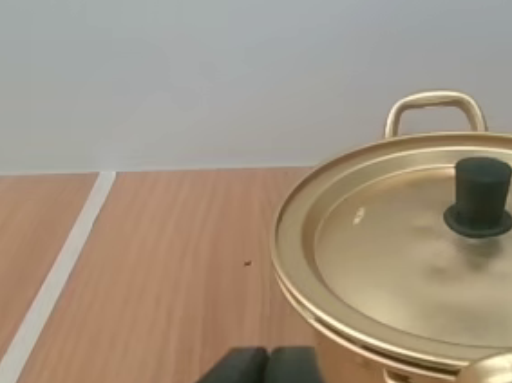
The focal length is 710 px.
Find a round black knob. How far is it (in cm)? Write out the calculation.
Position in the image: (478, 215)
Edge pixels: (478, 158), (478, 237)
Span in the image = 237 - 158 = 79 px
True span ~ 3.2 cm
Depth = focal length * true span / span in the image = 710 * 3.2 / 79 = 28.8 cm
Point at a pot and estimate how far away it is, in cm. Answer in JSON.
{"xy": [485, 282], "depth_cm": 25.9}
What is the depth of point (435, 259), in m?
0.270
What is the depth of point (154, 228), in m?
0.435
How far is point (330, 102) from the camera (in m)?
0.476
